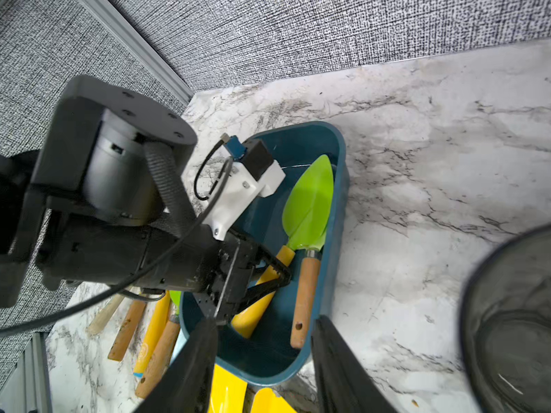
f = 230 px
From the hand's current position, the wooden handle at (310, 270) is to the right.
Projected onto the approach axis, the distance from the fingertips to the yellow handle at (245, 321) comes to 10.8 cm.
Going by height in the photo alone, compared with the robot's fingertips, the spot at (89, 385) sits lower.
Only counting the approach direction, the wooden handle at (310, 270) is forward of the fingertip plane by 12.2 cm.
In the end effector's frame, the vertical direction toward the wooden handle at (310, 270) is down.
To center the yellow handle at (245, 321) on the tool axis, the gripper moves 2.1 cm to the left and 13.5 cm down.
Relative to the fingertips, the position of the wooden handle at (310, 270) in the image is higher.
